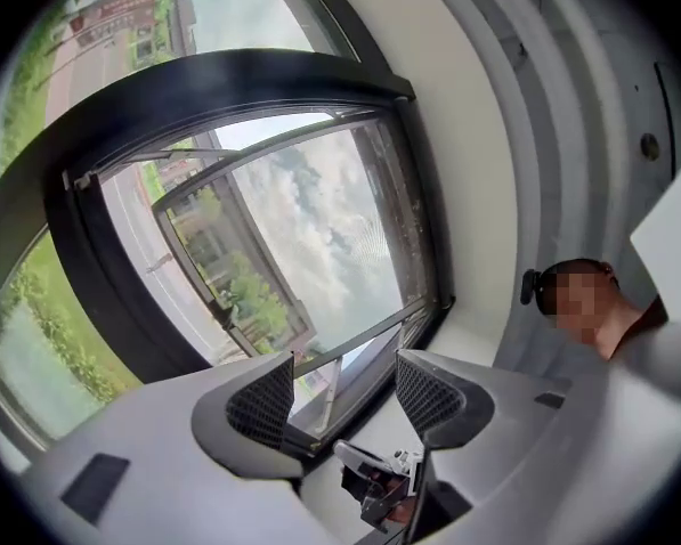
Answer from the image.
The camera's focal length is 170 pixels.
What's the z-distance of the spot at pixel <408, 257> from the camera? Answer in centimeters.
64.4 centimeters
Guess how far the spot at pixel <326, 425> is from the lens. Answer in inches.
17.4 inches
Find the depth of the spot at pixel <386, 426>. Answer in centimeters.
41.7 centimeters
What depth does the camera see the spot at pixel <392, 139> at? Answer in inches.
17.0 inches
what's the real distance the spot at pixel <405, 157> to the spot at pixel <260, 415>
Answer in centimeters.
62.3 centimeters
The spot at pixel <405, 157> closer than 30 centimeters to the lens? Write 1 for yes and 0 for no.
0
